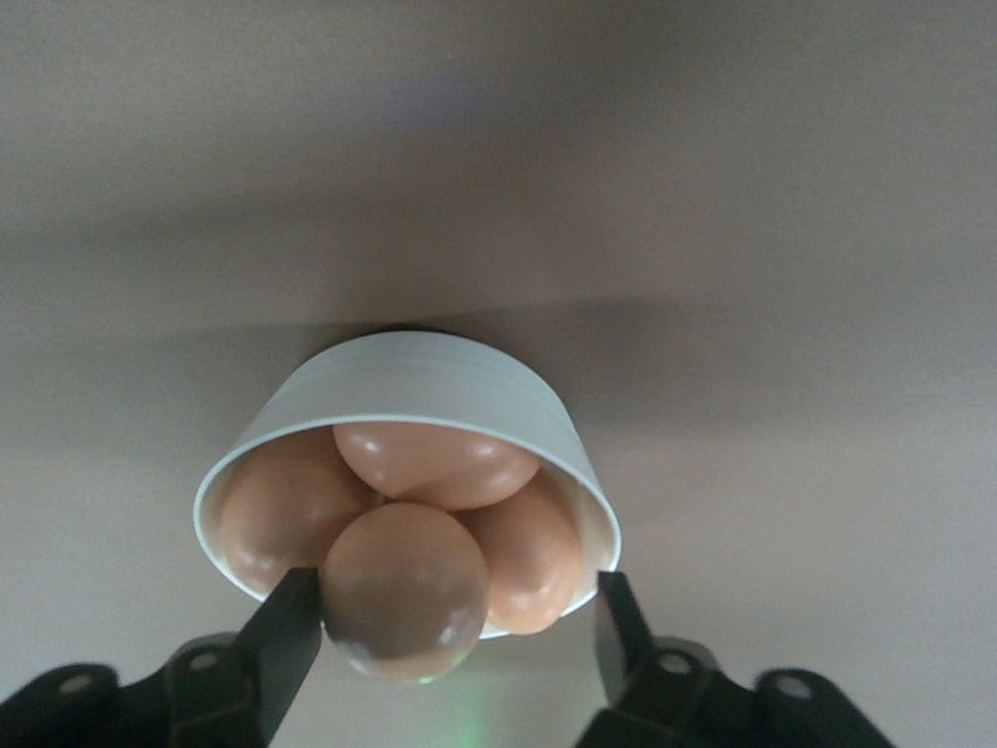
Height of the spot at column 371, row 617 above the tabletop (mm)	79
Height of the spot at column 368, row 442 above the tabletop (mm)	40
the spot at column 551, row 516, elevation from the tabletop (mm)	35
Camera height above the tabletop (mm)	138
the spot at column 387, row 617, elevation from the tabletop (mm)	79
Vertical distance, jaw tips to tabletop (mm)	60
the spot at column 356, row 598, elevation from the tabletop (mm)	75
